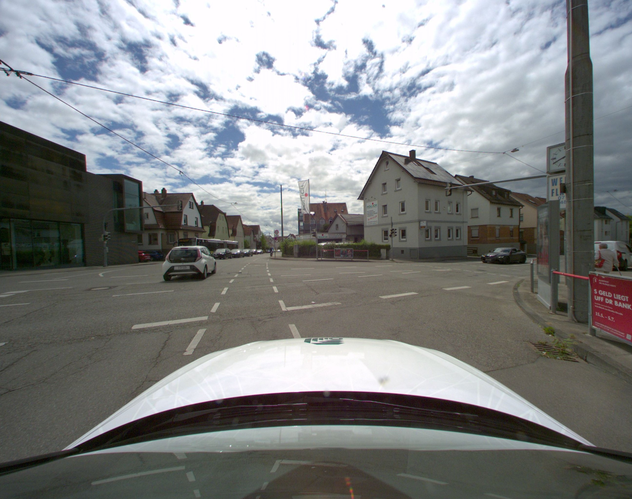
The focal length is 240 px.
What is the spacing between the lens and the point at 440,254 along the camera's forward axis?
27205 mm

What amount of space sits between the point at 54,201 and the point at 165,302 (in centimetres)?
2163

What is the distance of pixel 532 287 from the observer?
25.6 ft

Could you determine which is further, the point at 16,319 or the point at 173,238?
the point at 173,238

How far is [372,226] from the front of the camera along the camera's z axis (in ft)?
104

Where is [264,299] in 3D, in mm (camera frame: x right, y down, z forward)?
(-1540, 1383, 6485)

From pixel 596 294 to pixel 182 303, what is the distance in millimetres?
8129

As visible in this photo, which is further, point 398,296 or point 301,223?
point 301,223

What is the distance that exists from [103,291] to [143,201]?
33893mm

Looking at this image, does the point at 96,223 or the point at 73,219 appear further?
the point at 96,223

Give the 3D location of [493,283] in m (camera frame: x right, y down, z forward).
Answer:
(7.30, 1.49, 9.98)

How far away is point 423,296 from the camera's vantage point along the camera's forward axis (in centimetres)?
719

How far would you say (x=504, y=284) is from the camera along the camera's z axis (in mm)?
9948

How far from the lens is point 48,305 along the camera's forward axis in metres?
5.76

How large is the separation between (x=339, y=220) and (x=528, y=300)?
3269 cm

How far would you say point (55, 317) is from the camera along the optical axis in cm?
480

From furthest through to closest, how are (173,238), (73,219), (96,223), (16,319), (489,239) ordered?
(173,238), (489,239), (96,223), (73,219), (16,319)

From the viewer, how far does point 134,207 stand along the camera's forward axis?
22136 mm

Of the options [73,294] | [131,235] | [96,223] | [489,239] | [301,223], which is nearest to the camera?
[73,294]

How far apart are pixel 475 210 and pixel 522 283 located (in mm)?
29432

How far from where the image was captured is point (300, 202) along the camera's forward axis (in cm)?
3455

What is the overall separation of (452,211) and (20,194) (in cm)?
3856

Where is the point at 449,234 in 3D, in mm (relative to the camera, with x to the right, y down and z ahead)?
(15314, -1584, 28064)
